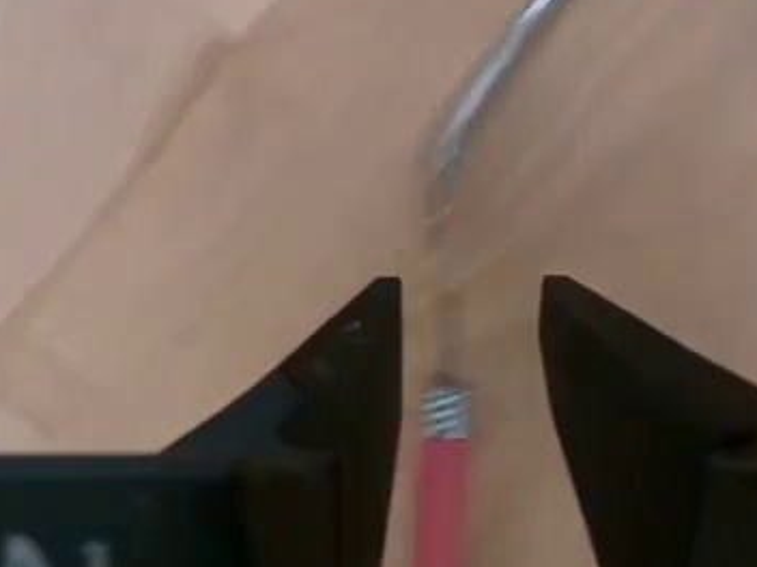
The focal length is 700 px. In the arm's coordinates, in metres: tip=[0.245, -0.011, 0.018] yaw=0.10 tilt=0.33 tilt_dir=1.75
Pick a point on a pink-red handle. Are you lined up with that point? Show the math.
Pink-red handle: at (441, 482)
Where the gripper would land: (464, 290)
Error right in the picture ≈ -0.005 m
Error up in the picture ≈ -0.039 m
Picture right, in the arm's axes = (cos(yaw), sin(yaw)) = (cos(0.10), sin(0.10)) = (0.995, 0.100)
Picture up, in the arm's axes = (-sin(yaw), cos(yaw)) = (-0.100, 0.995)
Move = error right × picture right + error up × picture up = -0.005 × (0.995, 0.100) + (-0.039) × (-0.100, 0.995) = (-0.001, -0.039) m
New position = tip + move = (0.245, -0.011) + (-0.001, -0.039) = (0.244, -0.050) m
Length of the move = √((-0.001)² + (-0.039)²) = 0.039 m
Lined up (within 0.02 m)? 0.039 ≥ 0.02, so no
